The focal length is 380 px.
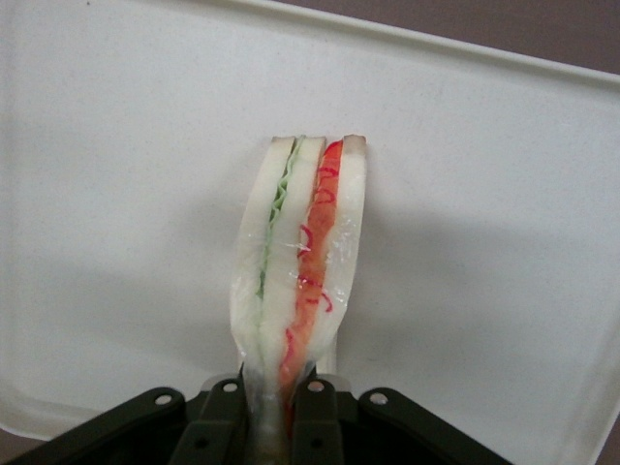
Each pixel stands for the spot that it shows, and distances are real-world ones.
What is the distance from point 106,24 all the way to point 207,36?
0.050 m

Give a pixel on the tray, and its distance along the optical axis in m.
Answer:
(115,193), 0.204 m

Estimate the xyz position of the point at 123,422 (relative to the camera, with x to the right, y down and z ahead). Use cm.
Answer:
(-5.0, 4.9, 9.9)

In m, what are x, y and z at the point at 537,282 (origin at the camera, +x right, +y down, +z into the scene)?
(0.124, 0.025, 0.207)

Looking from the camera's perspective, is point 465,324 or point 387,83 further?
point 465,324

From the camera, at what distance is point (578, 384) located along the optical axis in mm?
220

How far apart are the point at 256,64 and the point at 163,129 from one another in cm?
5.9

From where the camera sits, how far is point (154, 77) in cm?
18.9

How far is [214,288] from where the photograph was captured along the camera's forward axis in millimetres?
215

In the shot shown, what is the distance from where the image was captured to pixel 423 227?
0.662 feet

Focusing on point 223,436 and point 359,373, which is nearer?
point 223,436

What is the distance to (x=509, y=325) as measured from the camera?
0.701 ft

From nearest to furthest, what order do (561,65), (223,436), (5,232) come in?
(223,436) → (561,65) → (5,232)

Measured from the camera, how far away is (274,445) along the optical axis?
0.120 meters

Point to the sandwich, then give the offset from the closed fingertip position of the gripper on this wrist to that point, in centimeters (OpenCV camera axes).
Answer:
(300,262), offset (0.7, -4.3, -1.5)

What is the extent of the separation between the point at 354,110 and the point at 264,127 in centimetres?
4.6

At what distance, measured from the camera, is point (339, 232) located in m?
0.155

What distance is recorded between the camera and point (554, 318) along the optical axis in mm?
211

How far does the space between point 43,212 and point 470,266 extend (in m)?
0.239
